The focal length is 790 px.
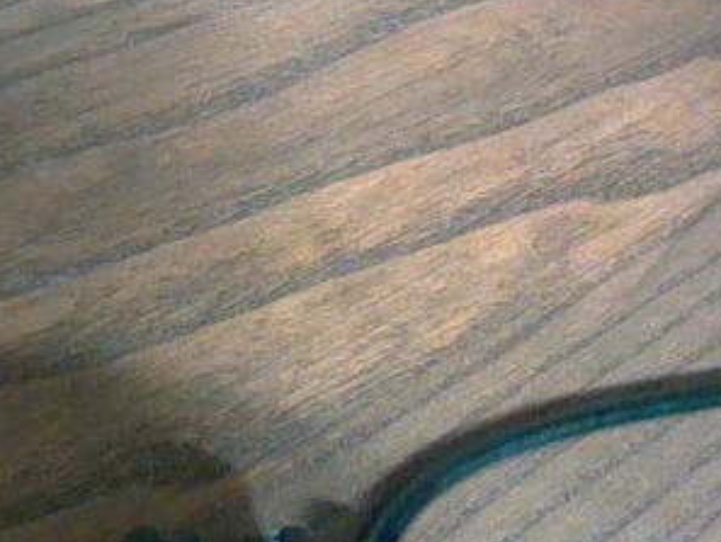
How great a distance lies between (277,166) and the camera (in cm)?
12.4

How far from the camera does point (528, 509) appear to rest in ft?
0.38

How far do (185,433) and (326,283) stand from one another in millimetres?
31

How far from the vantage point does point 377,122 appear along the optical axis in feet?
0.44

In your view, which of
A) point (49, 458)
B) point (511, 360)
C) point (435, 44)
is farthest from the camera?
point (435, 44)

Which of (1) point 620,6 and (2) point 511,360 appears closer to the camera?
(2) point 511,360

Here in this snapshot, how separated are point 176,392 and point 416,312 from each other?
0.126 ft

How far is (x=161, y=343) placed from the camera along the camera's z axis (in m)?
0.11

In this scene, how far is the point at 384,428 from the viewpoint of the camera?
0.11 meters

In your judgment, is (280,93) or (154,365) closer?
(154,365)

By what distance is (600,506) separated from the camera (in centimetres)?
11.9

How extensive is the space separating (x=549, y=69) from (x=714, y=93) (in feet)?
0.11

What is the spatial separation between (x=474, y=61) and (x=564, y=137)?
2.0cm

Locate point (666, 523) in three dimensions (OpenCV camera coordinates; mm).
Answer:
(43, 36, 121)

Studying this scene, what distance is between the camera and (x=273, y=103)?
0.13 metres

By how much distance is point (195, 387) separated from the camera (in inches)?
4.17

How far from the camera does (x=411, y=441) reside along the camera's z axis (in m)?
0.11

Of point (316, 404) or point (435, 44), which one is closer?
point (316, 404)

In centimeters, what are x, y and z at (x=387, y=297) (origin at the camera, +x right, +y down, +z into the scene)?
(0.3, 0.4, 12.1)

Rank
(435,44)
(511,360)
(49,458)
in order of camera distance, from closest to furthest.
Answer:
(49,458)
(511,360)
(435,44)

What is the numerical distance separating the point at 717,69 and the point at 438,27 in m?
0.06

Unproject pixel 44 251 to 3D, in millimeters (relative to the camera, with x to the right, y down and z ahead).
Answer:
(-45, -3, 106)
